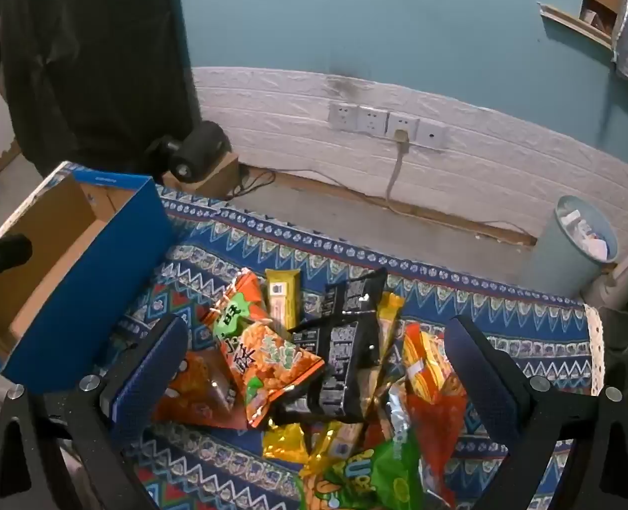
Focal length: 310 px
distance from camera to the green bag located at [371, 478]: 6.8 in
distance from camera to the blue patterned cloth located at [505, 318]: 13.0 in
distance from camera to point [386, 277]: 12.6 in
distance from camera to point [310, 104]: 32.4 in
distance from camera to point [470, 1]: 17.4 in
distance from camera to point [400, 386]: 10.4 in
